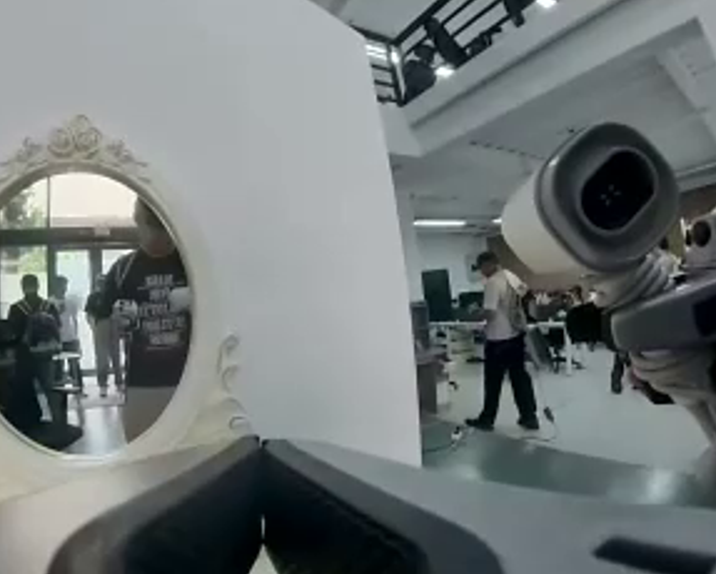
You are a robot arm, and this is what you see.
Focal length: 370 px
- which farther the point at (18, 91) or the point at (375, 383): point at (375, 383)
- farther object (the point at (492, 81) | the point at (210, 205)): point at (492, 81)
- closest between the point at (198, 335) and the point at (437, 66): point at (198, 335)
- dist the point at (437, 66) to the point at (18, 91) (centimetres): 394.1
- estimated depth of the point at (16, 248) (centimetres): 49.9
